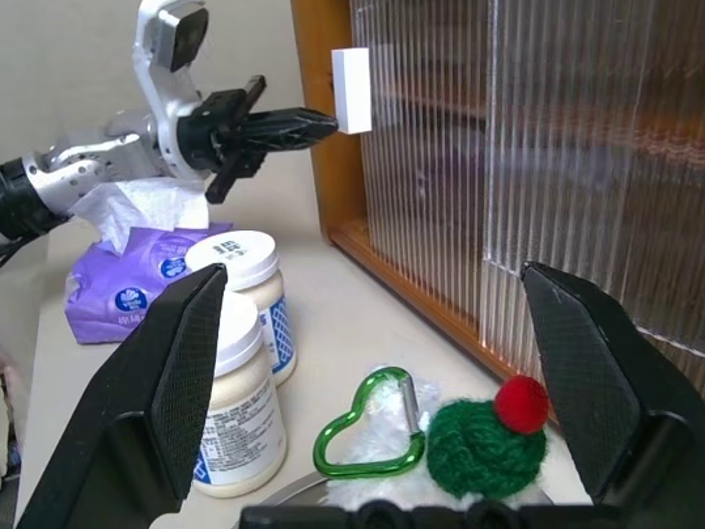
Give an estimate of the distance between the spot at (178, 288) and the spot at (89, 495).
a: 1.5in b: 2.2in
a
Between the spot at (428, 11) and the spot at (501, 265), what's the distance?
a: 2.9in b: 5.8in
b
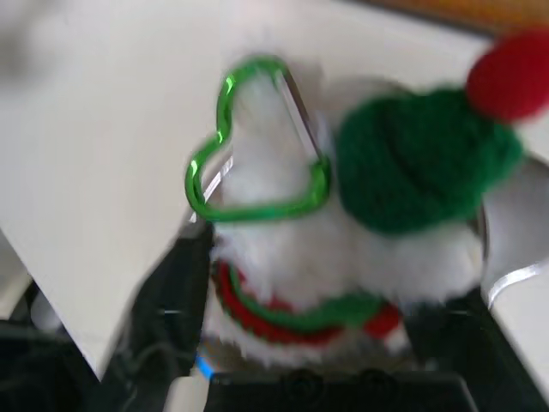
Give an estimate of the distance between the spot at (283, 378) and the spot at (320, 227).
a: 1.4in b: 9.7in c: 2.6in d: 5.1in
a
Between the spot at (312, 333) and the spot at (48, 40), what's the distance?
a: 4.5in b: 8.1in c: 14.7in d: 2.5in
c
